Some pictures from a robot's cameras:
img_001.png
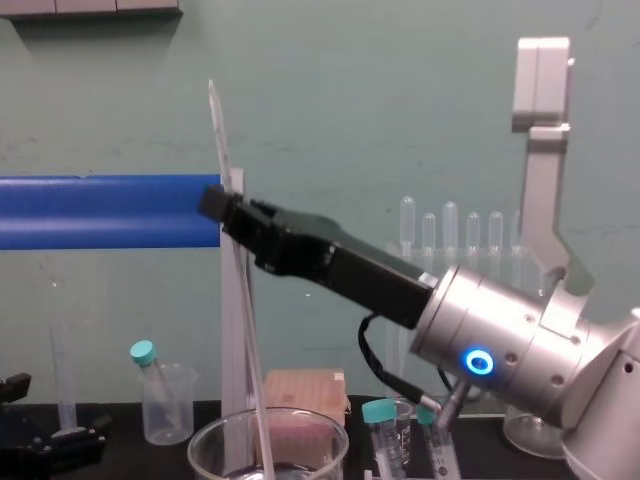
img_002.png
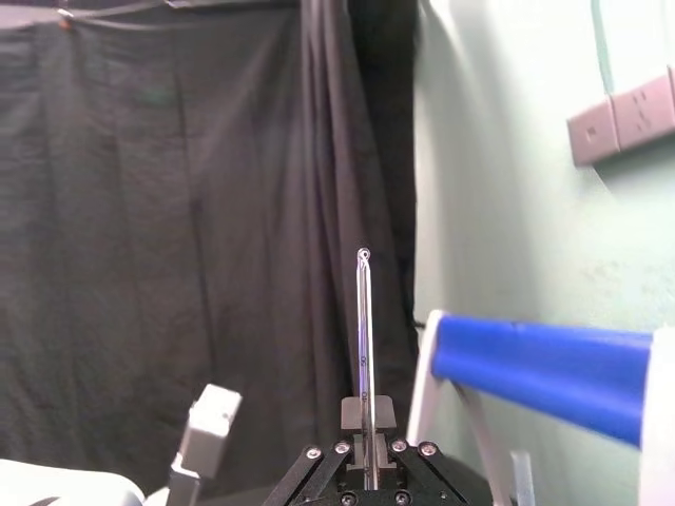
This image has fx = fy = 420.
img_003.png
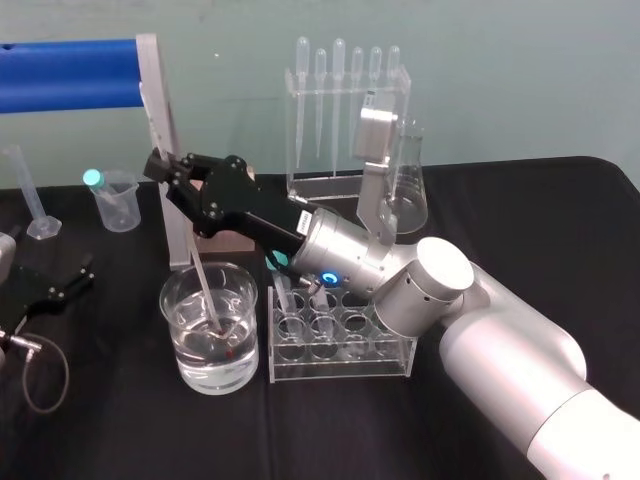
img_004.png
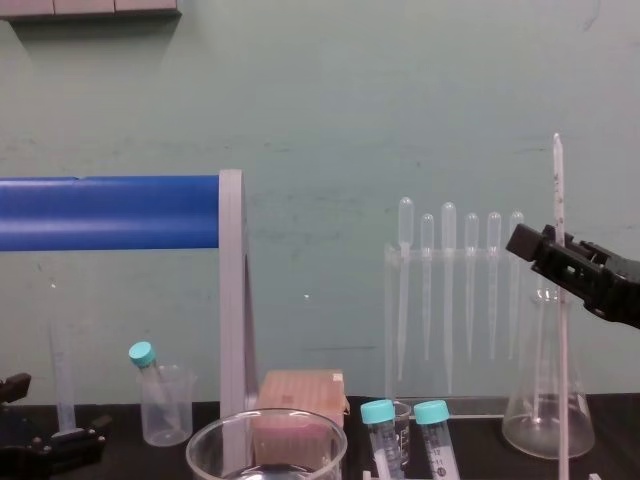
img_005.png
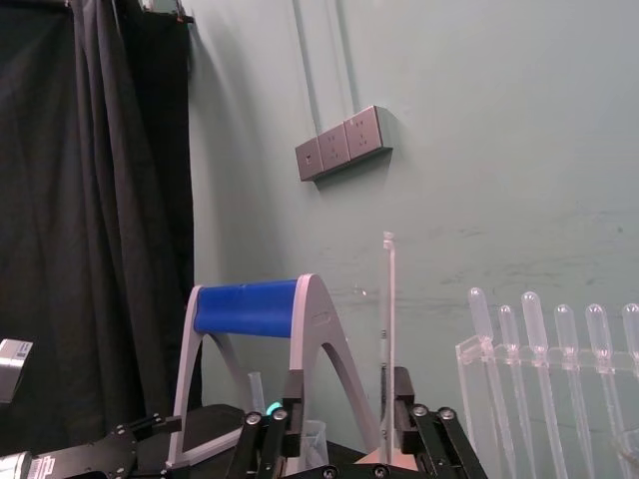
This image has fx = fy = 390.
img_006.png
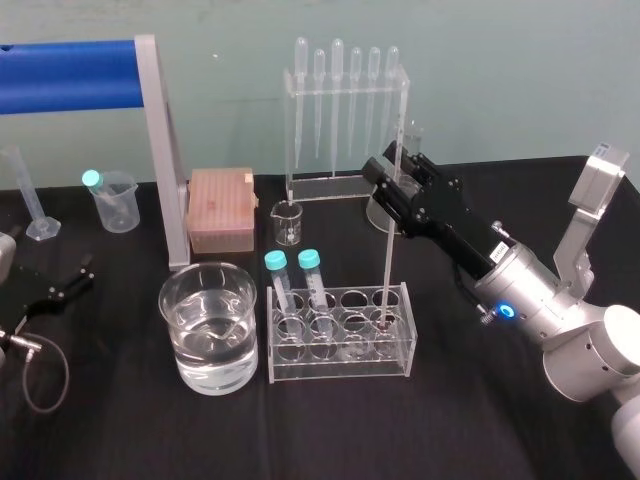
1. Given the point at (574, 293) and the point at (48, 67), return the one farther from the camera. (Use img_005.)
the point at (48, 67)
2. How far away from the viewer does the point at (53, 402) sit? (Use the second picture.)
about 1144 mm
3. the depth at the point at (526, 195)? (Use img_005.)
about 619 mm
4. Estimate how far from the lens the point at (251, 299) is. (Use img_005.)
about 531 mm
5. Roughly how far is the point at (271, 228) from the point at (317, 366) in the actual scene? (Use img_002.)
about 415 mm
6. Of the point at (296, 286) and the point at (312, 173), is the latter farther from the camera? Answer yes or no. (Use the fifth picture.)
yes
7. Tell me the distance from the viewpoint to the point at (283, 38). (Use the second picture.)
about 1223 mm
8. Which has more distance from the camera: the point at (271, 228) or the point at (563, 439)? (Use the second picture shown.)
the point at (271, 228)
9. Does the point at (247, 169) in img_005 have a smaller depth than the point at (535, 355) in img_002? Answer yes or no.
no
